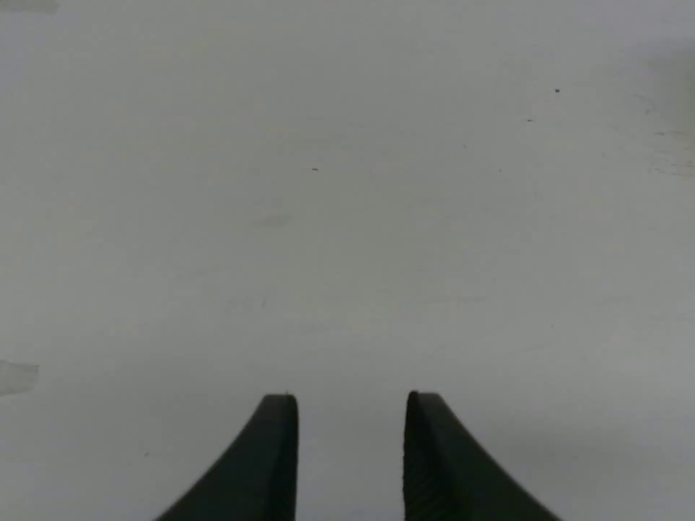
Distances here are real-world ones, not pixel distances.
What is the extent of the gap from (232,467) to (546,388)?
199 millimetres

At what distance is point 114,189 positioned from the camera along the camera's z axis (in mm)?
339

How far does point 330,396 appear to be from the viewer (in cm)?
25.2

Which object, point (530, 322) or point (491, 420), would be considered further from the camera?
point (530, 322)

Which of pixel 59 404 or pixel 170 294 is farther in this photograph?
pixel 170 294

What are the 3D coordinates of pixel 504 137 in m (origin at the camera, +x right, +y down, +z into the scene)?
(0.094, -0.073, 0.394)

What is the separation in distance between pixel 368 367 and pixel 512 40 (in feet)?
1.076

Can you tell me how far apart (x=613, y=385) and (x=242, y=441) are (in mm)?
210

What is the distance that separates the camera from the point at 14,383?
24.8 cm

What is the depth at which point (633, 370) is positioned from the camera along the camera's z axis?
27.0 centimetres

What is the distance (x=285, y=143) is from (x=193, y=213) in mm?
79

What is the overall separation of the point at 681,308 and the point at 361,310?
143mm

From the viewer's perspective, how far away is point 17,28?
0.469 m

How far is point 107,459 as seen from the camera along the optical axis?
227mm

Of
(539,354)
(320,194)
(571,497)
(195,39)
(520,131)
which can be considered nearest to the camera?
(571,497)

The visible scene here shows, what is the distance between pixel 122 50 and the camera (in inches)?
17.82

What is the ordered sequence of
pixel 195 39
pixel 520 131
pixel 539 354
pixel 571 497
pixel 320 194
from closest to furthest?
pixel 571 497
pixel 539 354
pixel 320 194
pixel 520 131
pixel 195 39

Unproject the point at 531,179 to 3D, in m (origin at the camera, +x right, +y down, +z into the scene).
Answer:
(0.101, -0.045, 0.365)

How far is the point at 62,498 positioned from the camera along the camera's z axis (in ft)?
0.707

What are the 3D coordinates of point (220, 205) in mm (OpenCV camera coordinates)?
(-65, -29, 334)

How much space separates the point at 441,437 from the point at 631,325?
0.221m

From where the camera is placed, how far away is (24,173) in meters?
0.345

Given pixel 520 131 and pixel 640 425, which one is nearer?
pixel 640 425
